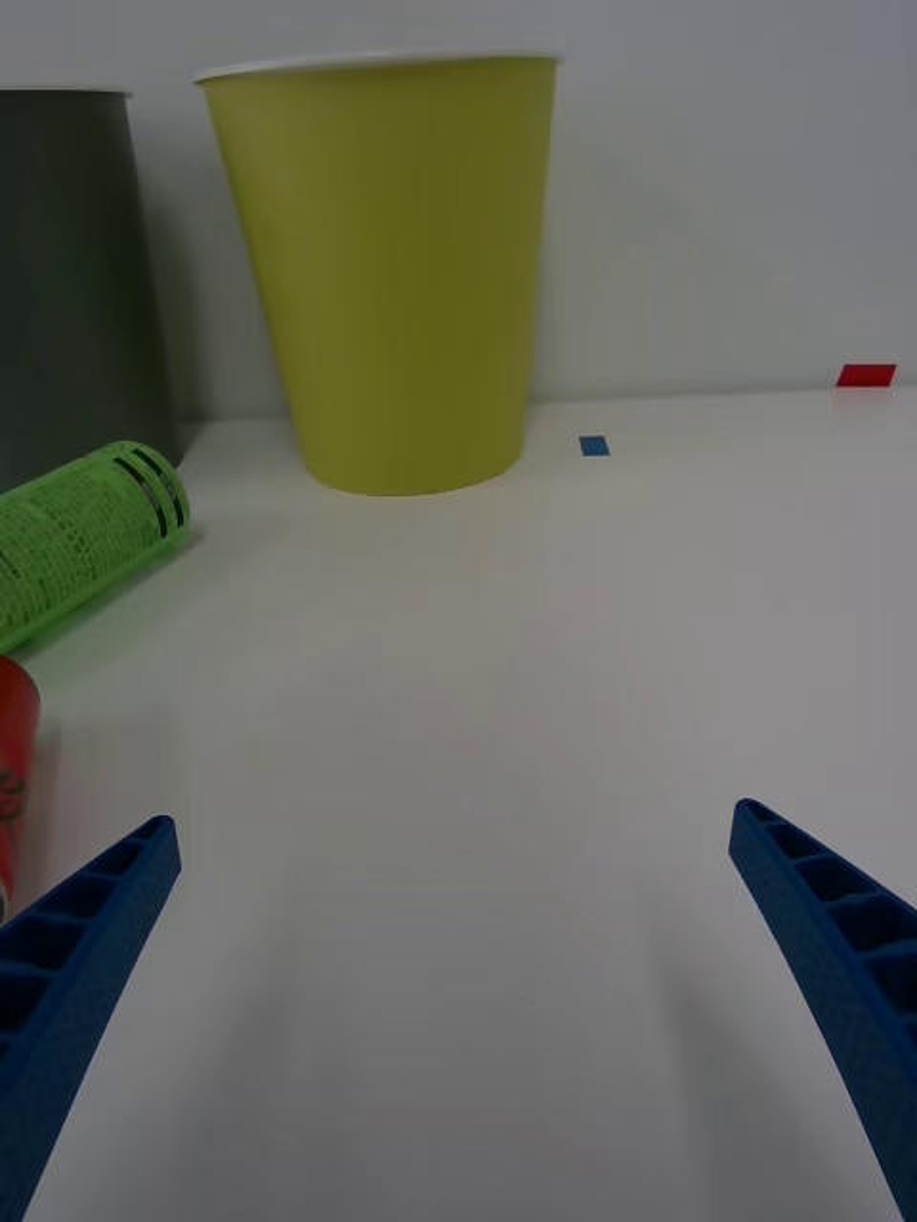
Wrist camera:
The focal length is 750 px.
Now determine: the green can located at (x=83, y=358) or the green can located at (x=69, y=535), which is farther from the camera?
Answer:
The green can located at (x=83, y=358).
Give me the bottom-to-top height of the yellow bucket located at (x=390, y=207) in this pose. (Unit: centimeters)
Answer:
I'd say 22.4 cm.
